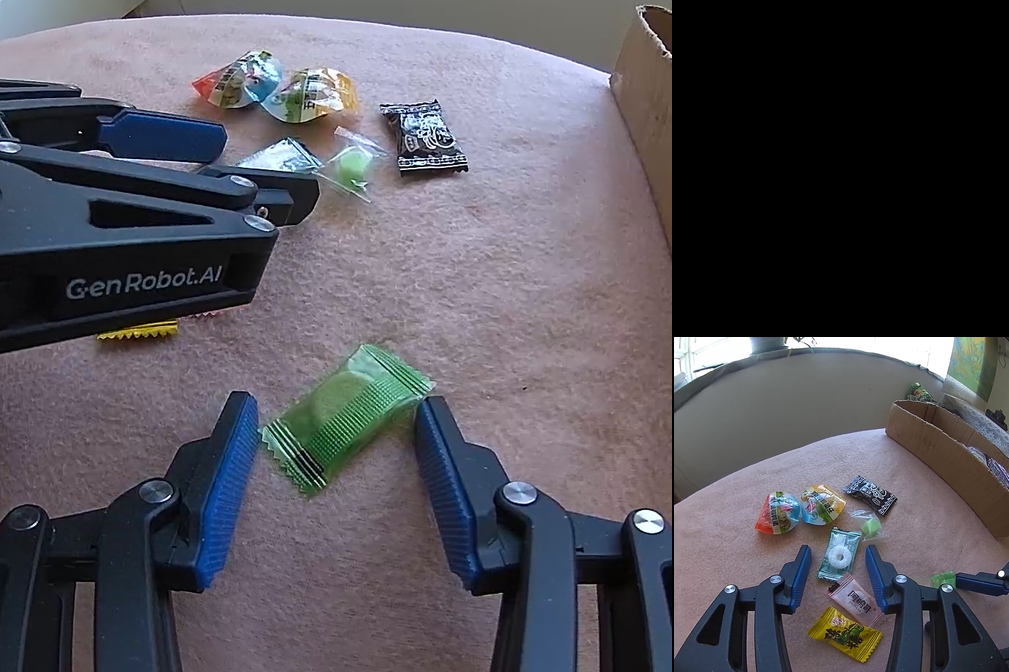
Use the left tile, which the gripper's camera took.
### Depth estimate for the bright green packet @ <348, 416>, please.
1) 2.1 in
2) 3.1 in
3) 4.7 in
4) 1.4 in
3

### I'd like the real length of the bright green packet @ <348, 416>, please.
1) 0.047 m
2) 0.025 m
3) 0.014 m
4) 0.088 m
1

